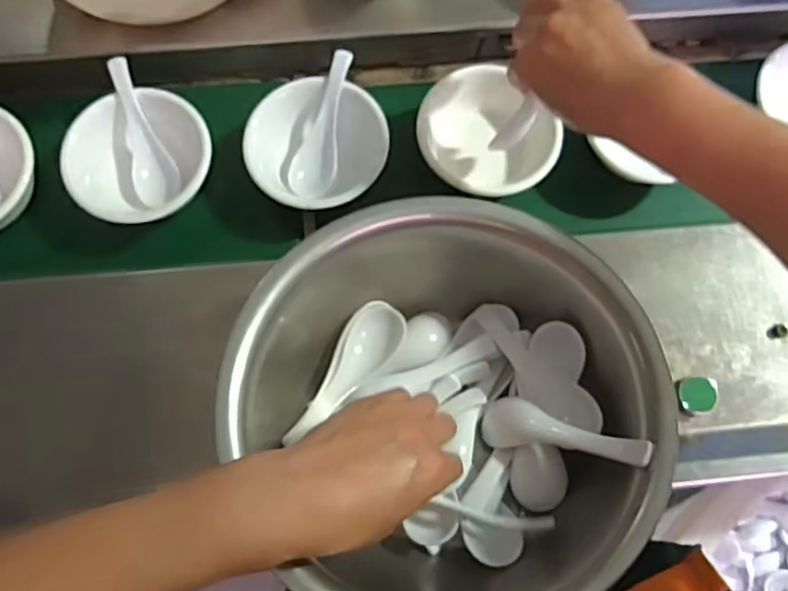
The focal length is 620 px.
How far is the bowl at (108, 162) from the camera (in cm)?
50.0
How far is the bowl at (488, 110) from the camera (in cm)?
51.2
